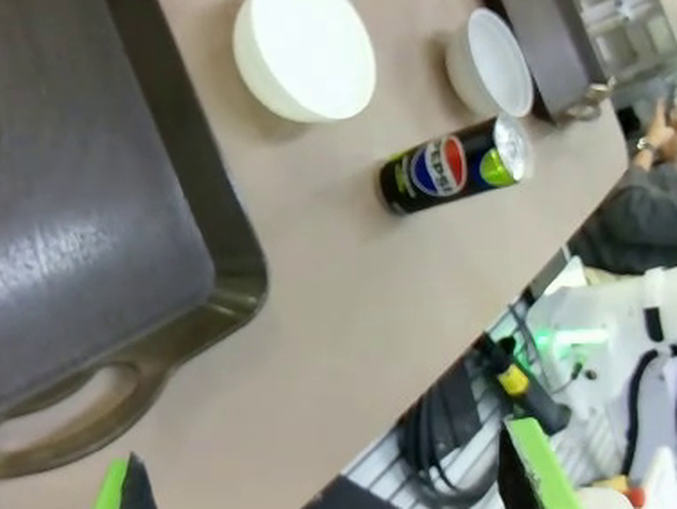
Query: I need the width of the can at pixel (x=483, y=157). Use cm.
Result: 4.5cm wide.
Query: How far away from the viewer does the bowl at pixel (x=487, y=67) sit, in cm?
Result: About 61.3cm from the camera.
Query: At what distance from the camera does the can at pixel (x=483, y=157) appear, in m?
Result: It's about 0.430m away.
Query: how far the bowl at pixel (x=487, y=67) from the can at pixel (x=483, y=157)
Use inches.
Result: It's about 8.6in.
